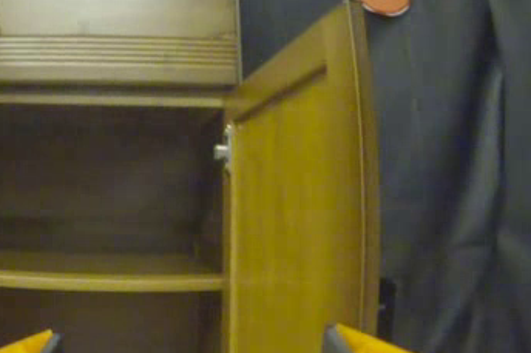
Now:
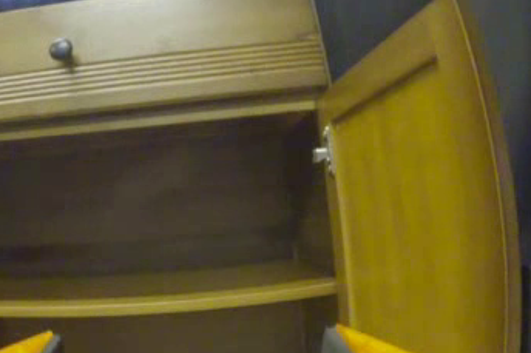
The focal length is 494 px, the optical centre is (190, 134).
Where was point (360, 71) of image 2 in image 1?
[263, 74]
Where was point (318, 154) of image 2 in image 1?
[219, 152]
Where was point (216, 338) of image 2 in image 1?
[107, 324]
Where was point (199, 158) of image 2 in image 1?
[111, 144]
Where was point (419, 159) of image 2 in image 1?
[301, 163]
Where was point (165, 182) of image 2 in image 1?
[74, 165]
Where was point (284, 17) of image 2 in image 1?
[206, 14]
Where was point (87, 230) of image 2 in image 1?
out of view
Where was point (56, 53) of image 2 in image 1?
out of view
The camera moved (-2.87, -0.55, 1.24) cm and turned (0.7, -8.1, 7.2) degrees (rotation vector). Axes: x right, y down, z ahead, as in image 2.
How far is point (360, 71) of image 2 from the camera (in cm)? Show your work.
Match in image 1: (263, 74)
Lens distortion: too large to triangulate
Estimated depth ~ 40.0 cm
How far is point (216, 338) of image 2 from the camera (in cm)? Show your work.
Match in image 1: (107, 324)
Lens distortion: too large to triangulate
Estimated depth ~ 84.2 cm
